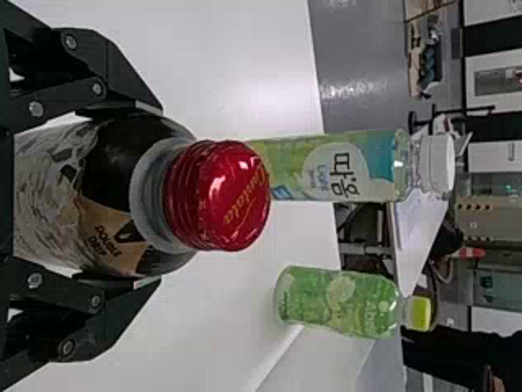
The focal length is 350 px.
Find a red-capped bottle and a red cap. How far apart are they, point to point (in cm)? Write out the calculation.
Red-capped bottle: at (137, 195), depth ≈ 10.9 cm
Red cap: at (217, 198), depth ≈ 10.1 cm
Difference in the image plane ≈ 2.7 cm
Depth difference = 10.9 − 10.1 = 0.8 cm
Distance = √(difference in the image plane² + depth difference²) = √(2.7² + 0.8²) = 2.8 cm
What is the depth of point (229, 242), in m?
0.110
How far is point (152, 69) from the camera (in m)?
0.241
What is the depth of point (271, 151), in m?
0.284
